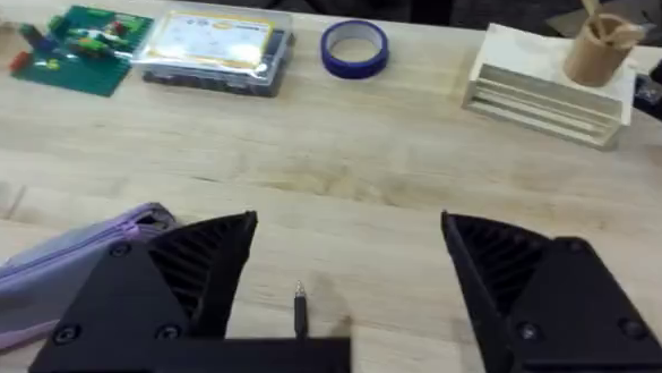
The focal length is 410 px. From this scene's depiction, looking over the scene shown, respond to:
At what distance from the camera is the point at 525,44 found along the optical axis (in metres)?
0.519

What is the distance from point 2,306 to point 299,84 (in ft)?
1.320

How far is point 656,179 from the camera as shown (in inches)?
18.52

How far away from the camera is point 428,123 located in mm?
531

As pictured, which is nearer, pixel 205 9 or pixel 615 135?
pixel 615 135

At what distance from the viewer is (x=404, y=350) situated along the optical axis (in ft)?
1.301

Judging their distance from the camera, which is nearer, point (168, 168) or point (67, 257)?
point (67, 257)

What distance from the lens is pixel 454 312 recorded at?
41.1cm

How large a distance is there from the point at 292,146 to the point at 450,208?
20.7 centimetres

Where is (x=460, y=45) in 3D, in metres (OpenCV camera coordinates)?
(0.189, -0.206, 0.600)

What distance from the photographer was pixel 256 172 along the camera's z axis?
507mm

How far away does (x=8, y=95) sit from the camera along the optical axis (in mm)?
595

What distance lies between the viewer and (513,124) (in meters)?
0.523

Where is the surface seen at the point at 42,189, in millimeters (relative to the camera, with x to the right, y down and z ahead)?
(-349, 4, 513)

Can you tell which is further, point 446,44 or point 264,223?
point 446,44

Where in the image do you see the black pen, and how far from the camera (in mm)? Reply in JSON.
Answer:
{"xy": [299, 312], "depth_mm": 413}

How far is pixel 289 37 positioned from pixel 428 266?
0.373m

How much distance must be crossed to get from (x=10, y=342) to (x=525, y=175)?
0.573 meters
